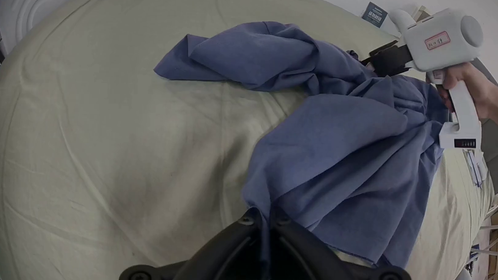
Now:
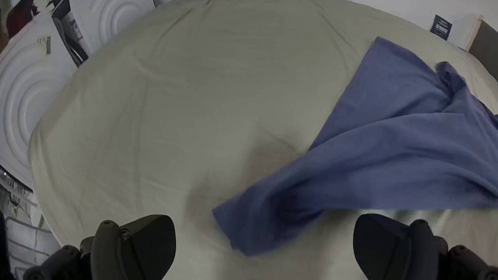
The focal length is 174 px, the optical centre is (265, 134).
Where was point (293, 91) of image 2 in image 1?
[118, 126]
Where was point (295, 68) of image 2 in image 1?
[137, 81]
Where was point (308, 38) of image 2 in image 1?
[185, 27]
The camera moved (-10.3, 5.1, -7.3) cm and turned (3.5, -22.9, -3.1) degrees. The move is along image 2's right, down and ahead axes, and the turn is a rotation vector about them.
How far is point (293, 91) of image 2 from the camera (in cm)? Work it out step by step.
In image 1: (118, 126)
Lens distortion: too large to triangulate
Estimated depth ≈ 21.8 cm
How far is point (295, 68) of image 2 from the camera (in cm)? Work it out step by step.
In image 1: (137, 81)
Lens distortion: too large to triangulate
Estimated depth ≈ 24.5 cm
